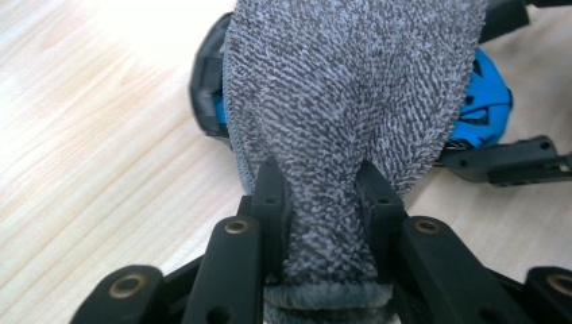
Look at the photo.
Checking the spot at pixel column 169, row 290 against the spot at pixel column 234, row 172, the farther from the camera turns out to be the spot at pixel column 234, row 172.
The straight-line distance between the spot at pixel column 456, row 276 and the spot at pixel column 486, row 34 is 15 cm.
Going straight from the spot at pixel column 234, row 172 to the spot at pixel column 261, row 181 covers 8 cm.
The depth of the spot at pixel column 486, row 34 is 15 cm.
Measured from the camera, the spot at pixel column 274, row 204 is 7 cm away.
